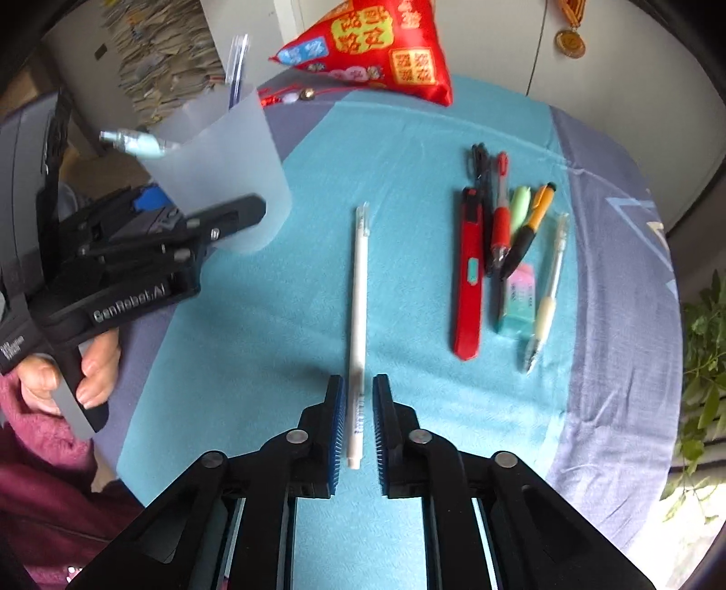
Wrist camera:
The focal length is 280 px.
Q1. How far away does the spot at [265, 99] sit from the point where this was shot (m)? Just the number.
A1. 0.265

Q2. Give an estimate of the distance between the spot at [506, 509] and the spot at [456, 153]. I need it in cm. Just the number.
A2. 24.6

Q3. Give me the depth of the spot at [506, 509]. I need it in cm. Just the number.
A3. 4.8

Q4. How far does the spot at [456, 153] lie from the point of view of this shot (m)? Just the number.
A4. 0.204

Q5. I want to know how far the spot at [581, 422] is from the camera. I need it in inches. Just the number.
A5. 4.5

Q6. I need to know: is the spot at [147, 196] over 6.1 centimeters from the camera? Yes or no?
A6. Yes.

